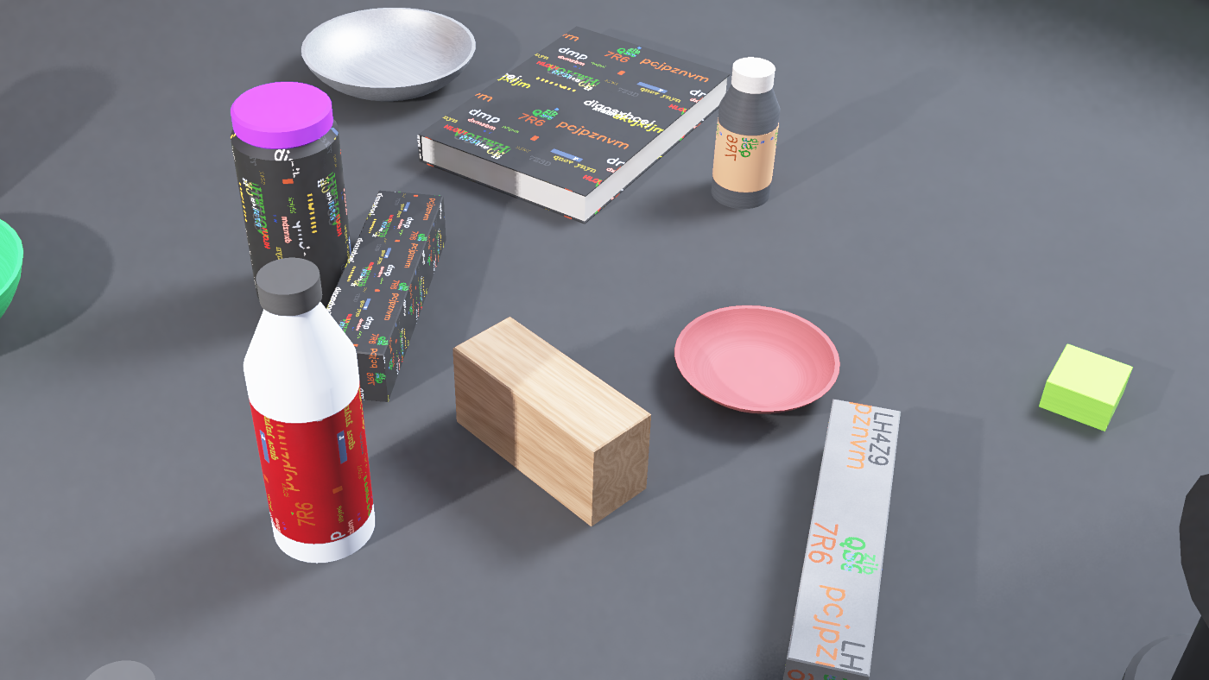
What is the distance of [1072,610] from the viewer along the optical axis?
0.73 metres

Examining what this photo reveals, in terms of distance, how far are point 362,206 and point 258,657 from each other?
413 mm

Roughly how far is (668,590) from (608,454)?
0.263 feet

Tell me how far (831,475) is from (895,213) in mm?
338

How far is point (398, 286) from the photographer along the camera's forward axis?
872 millimetres

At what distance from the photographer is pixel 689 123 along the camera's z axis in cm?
110.4

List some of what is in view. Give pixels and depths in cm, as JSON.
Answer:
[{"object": "bottle", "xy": [308, 418], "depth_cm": 67.6}, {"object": "jar", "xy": [291, 179], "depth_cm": 83.3}]

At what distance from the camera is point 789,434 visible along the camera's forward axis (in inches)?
32.75

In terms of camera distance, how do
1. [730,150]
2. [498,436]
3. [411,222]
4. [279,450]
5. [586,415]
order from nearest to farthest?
[279,450] < [586,415] < [498,436] < [411,222] < [730,150]

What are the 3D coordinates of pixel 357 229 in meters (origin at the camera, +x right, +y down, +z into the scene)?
(-0.180, -0.080, 0.988)

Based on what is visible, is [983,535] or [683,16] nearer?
[983,535]

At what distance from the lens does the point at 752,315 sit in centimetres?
89.6

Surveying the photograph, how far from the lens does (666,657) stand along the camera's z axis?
699 millimetres

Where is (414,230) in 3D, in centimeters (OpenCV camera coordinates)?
(-12.9, -7.4, 92.1)

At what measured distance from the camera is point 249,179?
2.753ft

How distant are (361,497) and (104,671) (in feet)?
0.66

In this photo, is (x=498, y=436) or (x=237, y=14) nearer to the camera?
(x=498, y=436)

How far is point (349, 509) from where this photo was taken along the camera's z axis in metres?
0.73
